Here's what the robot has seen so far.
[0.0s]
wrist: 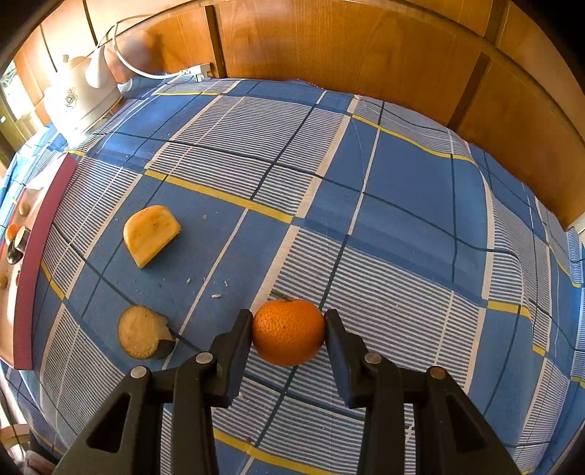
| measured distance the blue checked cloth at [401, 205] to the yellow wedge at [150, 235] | 19.5 centimetres |
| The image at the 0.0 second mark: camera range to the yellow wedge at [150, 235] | 13.5 centimetres |
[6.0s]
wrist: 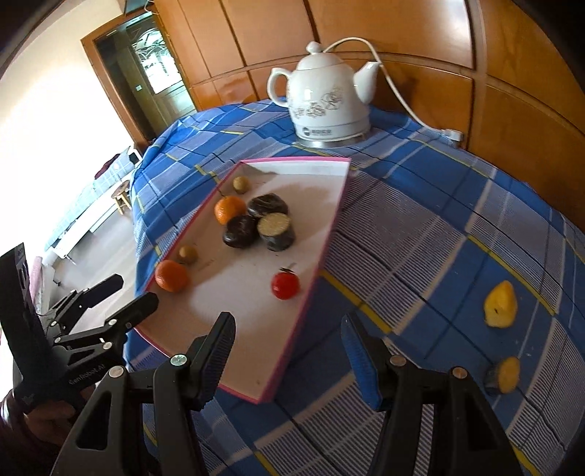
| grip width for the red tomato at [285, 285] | 2.6 centimetres |
